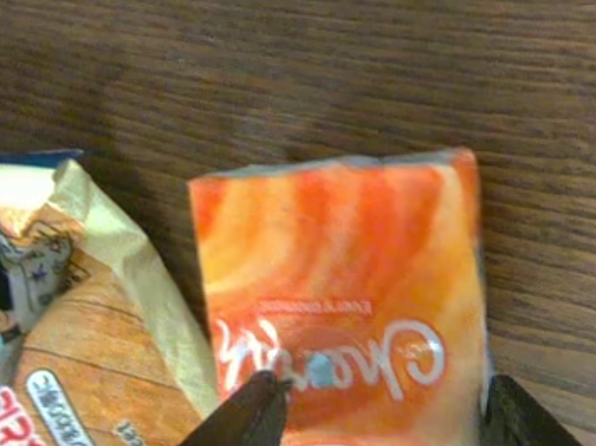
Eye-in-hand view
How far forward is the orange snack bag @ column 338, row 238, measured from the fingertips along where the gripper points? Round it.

roughly 0.01 m

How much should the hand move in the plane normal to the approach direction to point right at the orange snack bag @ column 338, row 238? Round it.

left by 0.01 m and up by 0.03 m

